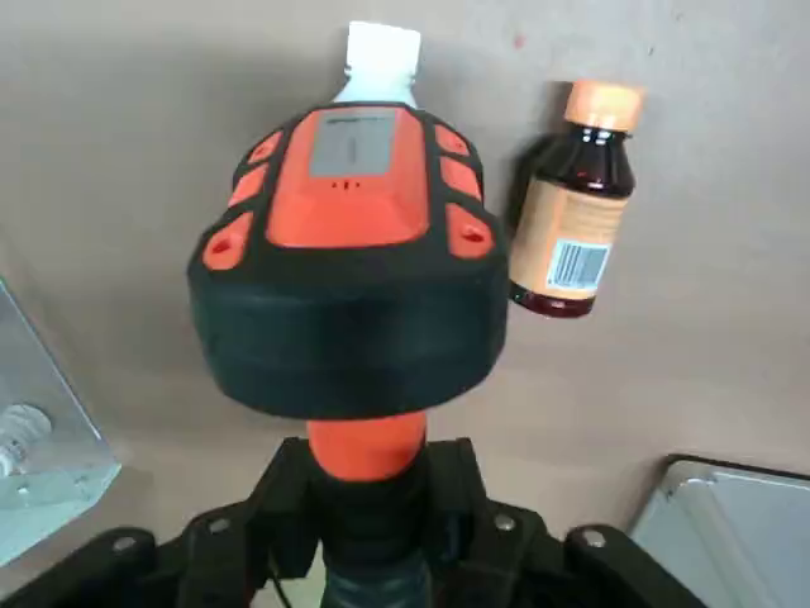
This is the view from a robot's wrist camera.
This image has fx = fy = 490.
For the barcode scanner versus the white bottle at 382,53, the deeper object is the white bottle.
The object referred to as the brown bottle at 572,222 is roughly 10 centimeters long.
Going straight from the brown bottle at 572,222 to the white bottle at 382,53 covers 10 centimeters.
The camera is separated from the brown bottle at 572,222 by 21 centimeters.
